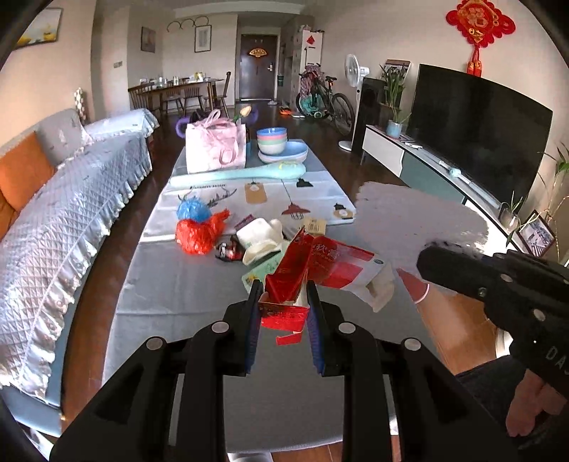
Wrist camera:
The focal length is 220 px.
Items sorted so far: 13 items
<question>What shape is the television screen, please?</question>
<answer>Rectangular</answer>
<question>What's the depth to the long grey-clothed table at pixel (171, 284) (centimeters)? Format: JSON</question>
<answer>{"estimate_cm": 37.2}</answer>
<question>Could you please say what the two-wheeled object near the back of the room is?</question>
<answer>A bicycle</answer>
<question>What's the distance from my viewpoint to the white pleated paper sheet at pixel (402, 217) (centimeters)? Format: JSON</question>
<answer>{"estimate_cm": 10.8}</answer>
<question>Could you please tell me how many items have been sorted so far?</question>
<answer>13 items</answer>
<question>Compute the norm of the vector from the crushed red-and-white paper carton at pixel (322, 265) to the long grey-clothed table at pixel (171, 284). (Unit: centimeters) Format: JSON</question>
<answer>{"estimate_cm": 35.3}</answer>
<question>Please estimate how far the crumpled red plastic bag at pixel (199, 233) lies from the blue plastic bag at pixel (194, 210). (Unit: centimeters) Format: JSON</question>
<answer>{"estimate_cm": 8.8}</answer>
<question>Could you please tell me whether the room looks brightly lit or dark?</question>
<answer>The room looks brightly lit.</answer>
